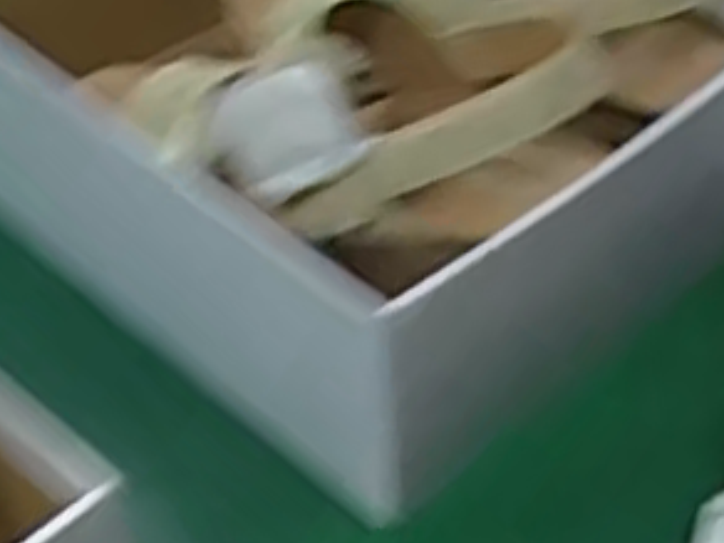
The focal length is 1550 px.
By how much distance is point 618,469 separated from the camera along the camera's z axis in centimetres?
57.6

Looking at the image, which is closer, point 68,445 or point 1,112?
point 68,445

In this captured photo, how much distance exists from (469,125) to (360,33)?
0.270ft

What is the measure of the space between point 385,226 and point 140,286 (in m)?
0.11

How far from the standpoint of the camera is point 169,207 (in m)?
0.53

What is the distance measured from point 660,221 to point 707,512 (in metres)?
0.14

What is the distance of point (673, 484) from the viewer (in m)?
0.56

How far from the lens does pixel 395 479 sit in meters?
0.53

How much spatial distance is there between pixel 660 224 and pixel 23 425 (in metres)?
0.29

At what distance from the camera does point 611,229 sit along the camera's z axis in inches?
25.21

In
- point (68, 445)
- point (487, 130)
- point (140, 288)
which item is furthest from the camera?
point (140, 288)

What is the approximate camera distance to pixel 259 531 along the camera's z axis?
2.100 ft

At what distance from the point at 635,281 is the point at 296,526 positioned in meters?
0.17

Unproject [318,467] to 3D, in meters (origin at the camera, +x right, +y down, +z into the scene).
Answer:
(-0.016, 0.072, 0.568)

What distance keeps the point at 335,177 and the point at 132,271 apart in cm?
9.8

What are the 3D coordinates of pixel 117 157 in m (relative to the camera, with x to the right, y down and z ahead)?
(-0.086, -0.040, 0.542)

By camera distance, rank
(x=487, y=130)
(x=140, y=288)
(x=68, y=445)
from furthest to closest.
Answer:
(x=140, y=288) > (x=487, y=130) > (x=68, y=445)

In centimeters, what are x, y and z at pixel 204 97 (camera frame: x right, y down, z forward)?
(-6.2, -6.9, 61.4)

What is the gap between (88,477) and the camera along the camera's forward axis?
0.44 meters

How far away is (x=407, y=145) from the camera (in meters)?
0.54

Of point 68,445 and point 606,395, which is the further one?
point 606,395

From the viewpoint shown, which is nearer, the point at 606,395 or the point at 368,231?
the point at 368,231

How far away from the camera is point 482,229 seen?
55.4 cm
